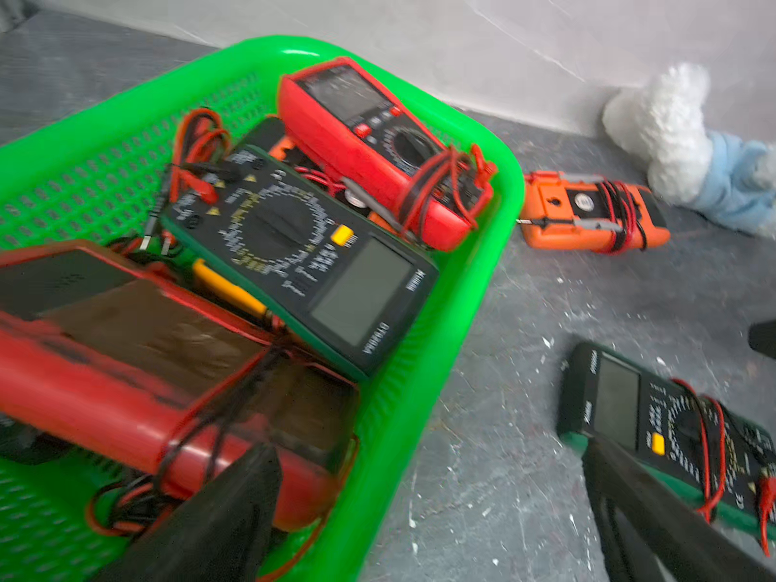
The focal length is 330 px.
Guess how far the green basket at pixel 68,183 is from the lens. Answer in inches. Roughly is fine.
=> Approximately 8 in
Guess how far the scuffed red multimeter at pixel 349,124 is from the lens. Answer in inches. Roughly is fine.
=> Approximately 10 in
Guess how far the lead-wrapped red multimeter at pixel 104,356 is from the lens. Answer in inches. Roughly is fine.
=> Approximately 5 in
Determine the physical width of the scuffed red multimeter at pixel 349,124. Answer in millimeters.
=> Approximately 76 mm
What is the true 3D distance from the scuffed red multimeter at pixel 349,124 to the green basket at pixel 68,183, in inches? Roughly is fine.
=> Approximately 7 in
